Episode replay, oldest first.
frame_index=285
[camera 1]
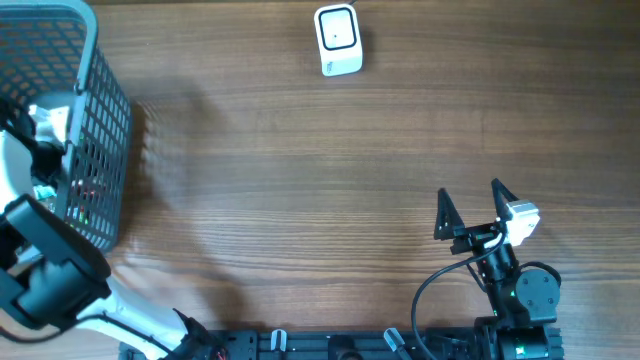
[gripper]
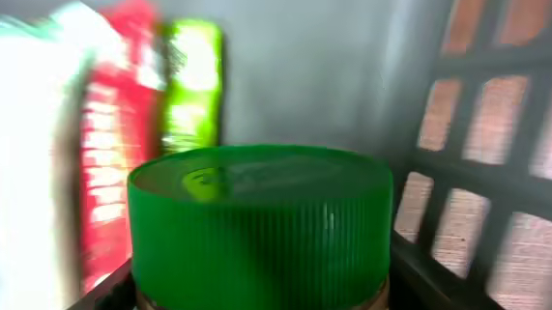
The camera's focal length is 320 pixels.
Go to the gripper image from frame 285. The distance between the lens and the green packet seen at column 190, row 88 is five inches.
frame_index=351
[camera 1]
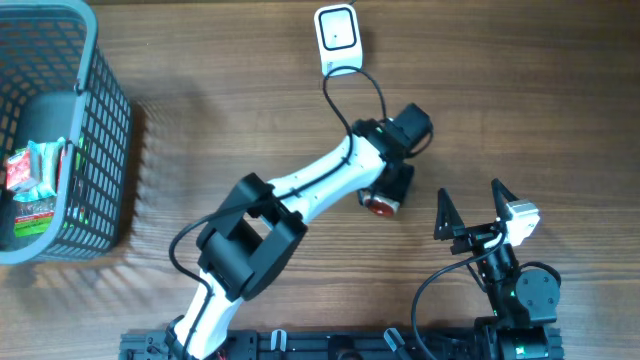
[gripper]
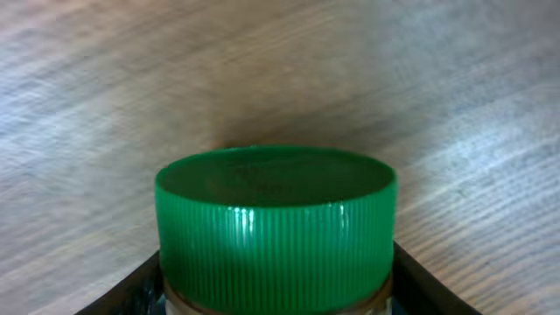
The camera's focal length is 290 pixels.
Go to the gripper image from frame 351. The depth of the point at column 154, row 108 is four inches.
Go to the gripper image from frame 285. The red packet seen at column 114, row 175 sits four inches from the camera.
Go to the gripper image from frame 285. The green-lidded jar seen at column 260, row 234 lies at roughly two inches from the camera.
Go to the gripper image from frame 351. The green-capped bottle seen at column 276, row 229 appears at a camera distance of two inches.
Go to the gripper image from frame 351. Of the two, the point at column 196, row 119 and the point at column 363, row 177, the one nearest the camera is the point at column 363, row 177.
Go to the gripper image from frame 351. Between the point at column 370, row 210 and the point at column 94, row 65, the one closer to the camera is the point at column 370, row 210.
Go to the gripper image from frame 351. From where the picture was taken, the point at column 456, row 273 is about six inches away.
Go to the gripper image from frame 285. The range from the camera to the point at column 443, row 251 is four inches.
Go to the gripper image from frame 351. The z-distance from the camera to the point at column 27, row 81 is four inches.
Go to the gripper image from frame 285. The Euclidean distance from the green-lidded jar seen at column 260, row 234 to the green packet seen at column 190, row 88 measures three inches.
